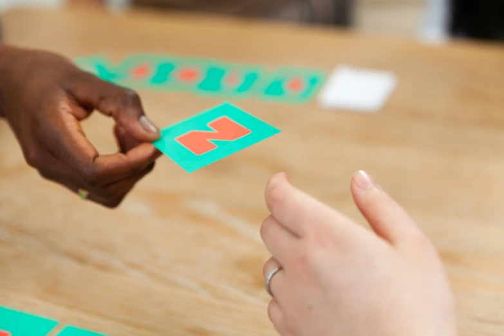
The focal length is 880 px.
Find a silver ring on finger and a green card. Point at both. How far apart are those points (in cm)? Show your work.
Silver ring on finger: pixel (270, 278), depth ≈ 49.6 cm
Green card: pixel (212, 136), depth ≈ 57.0 cm
Difference across the image ≈ 9.0 cm
Depth difference = 57.0 - 49.6 = 7.4 cm
Total distance = √(difference across the image² + depth difference²) = √(9.0² + 7.4²) = 11.7 cm
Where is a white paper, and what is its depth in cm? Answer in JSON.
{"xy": [357, 89], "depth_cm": 88.5}
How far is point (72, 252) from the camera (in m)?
0.65
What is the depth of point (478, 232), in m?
0.66
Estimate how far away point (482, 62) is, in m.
0.94
